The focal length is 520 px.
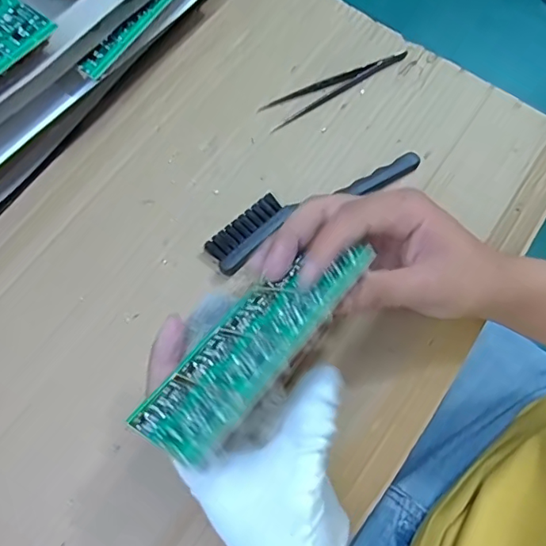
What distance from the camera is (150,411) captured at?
0.261m

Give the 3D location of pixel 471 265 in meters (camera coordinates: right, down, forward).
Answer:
(0.115, -0.005, 0.296)

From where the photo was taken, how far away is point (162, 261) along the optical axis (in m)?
0.368

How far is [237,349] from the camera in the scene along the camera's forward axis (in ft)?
0.866

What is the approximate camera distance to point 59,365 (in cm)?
34.2

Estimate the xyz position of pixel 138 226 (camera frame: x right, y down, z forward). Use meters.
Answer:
(-0.097, -0.034, 0.375)

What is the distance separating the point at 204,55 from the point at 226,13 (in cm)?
4.7

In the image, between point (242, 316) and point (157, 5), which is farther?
point (157, 5)

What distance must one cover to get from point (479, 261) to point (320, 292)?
0.105 m

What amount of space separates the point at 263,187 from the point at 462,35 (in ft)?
0.820

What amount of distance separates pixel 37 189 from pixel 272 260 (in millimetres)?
202

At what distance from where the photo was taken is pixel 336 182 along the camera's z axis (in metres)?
0.389

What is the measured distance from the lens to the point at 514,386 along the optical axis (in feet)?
1.676

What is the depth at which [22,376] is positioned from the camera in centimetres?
33.6

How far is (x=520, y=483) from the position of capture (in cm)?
37.2

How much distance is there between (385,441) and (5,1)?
35.9 centimetres

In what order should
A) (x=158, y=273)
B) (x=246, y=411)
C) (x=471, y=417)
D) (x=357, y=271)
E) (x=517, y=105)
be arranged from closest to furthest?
1. (x=246, y=411)
2. (x=357, y=271)
3. (x=158, y=273)
4. (x=517, y=105)
5. (x=471, y=417)

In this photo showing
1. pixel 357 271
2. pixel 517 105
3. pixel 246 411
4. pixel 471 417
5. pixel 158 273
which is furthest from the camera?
pixel 471 417

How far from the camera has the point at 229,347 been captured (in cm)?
26.9

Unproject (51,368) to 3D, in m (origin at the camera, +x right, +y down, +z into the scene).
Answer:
(-0.143, 0.062, 0.341)

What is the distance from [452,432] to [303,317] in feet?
1.043

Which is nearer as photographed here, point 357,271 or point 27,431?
point 357,271
